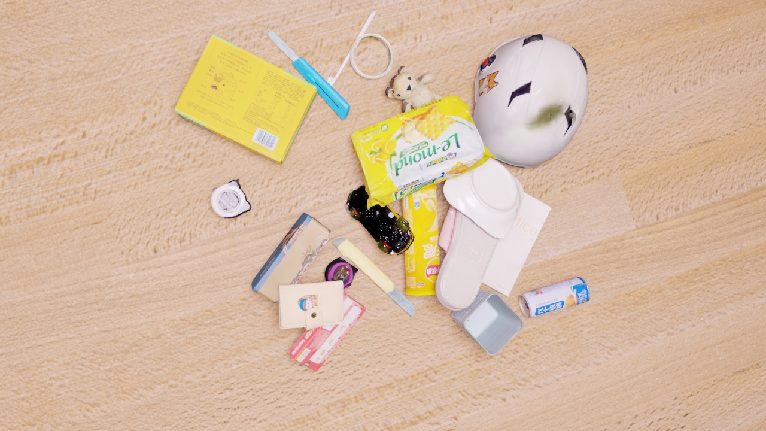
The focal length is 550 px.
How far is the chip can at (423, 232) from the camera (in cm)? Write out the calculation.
Edge pixels: (421, 188), (426, 295)
Physical size across the line of sight ≈ 20.7 cm
Size in pixels = √((426 − 421)² + (295 − 188)²) = 107 px
Distance from the camera = focal length × physical size / size in pixels = 550 × 20.7 / 107 = 106.4 cm
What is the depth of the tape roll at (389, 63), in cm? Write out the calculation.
Edge pixels: (370, 32), (370, 79)
Physical size across the line of sight ≈ 9.1 cm
Size in pixels = 79 − 32 = 47 px
Distance from the camera = focal length × physical size / size in pixels = 550 × 9.1 / 47 = 106.5 cm
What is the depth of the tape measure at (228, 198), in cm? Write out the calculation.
Edge pixels: (212, 209), (244, 192)
Physical size across the line of sight ≈ 6.7 cm
Size in pixels = √((244 − 212)² + (209 − 192)²) = 36 px
Distance from the camera = focal length × physical size / size in pixels = 550 × 6.7 / 36 = 102.4 cm
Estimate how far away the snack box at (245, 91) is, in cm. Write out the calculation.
Edge pixels: (191, 72), (299, 126)
Physical size across the line of sight ≈ 22.2 cm
Size in pixels = √((299 − 191)² + (126 − 72)²) = 121 px
Distance from the camera = focal length × physical size / size in pixels = 550 × 22.2 / 121 = 100.9 cm
